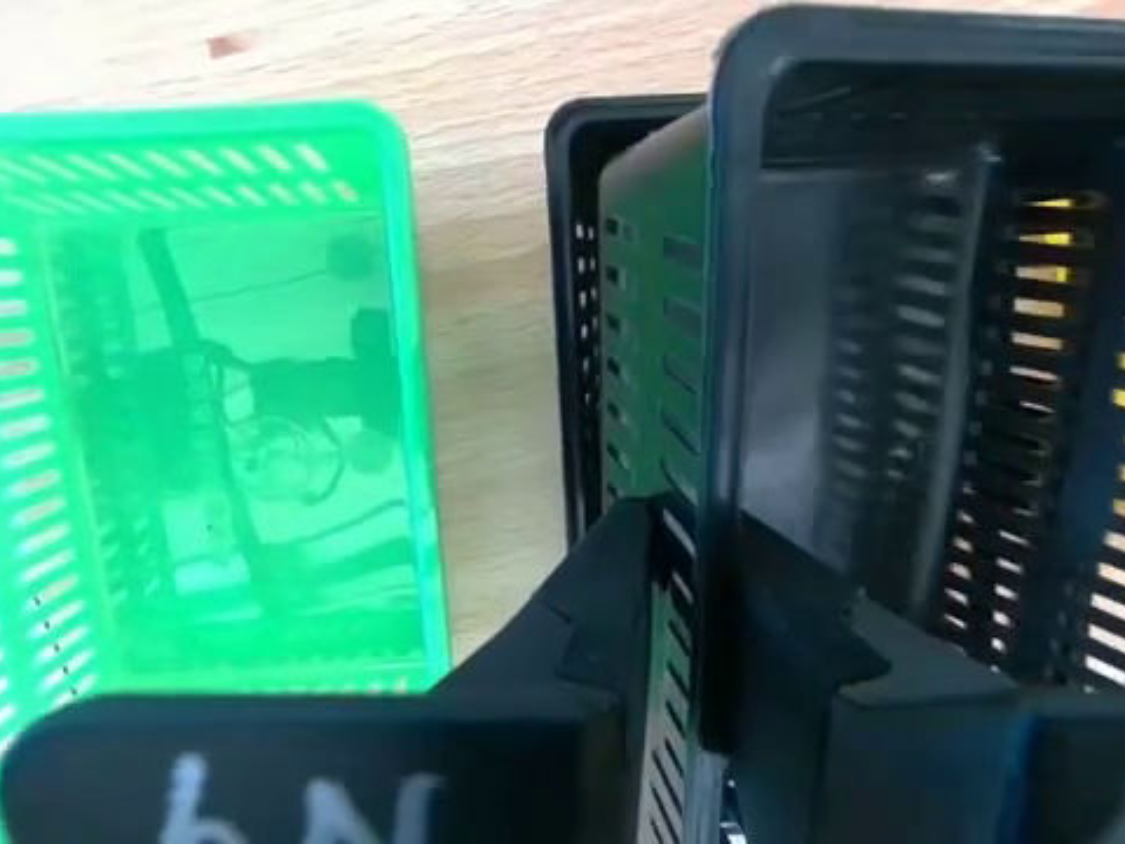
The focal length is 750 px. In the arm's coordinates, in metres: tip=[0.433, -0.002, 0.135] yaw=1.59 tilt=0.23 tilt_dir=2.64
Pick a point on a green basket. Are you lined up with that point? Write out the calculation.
Green basket: at (137, 523)
Where the gripper would land: (662, 541)
Error right in the picture: about -0.127 m
Error up in the picture: about -0.029 m (measured in the arm's xy plane; from this camera angle, the point appears above the landing spot)
Picture right, in the arm's axes = (cos(yaw), sin(yaw)) = (cos(1.59), sin(1.59)) = (-0.019, 1.000)
Picture up, in the arm's axes = (-sin(yaw), cos(yaw)) = (-1.000, -0.019)
Move = error right * picture right + error up * picture up = -0.127 * (-0.019, 1.000) + (-0.029) * (-1.000, -0.019) = (0.031, -0.126) m
Goal = tip + move = (0.433, -0.002) + (0.031, -0.126) = (0.464, -0.128) m
Length of the move = sqrt(0.031^2 + (-0.126)^2) = 0.130 m
Lined up (within 0.02 m)? 0.130 >= 0.02, so no
